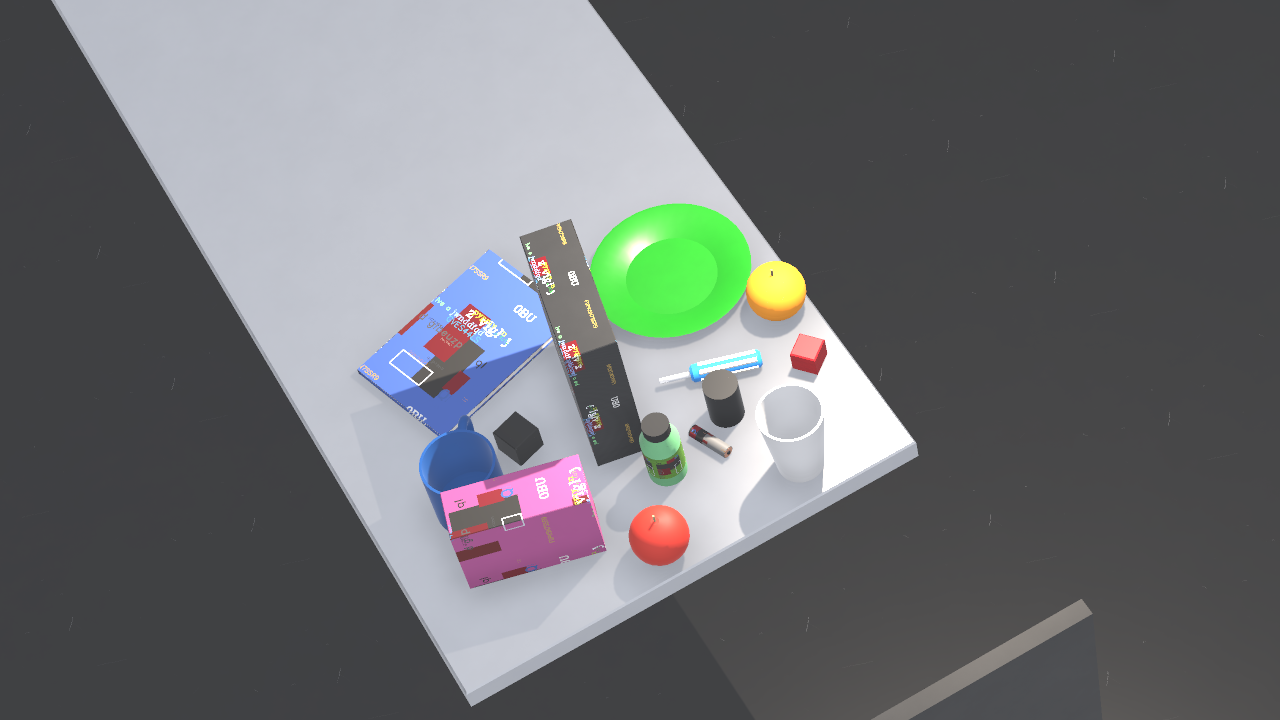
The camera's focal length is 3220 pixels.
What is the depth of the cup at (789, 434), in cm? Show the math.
Real size ≈ 10.5 cm
Endpoints: (788, 383), (791, 480)
Size in pixels = √((791 - 788)² + (480 - 383)²) = 97 px
Distance from the camera = focal length × real size / size in pixels = 3220 × 10.5 / 97 = 348.6 cm
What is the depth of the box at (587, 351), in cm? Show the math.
Real size ≈ 26.3 cm
Endpoints: (544, 228), (625, 455)
Size in pixels = √((625 - 544)² + (455 - 228)²) = 241 px
Distance from the camera = focal length × real size / size in pixels = 3220 × 26.3 / 241 = 351.4 cm
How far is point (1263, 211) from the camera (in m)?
4.595
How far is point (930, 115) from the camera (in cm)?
478.5
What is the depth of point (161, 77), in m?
3.872
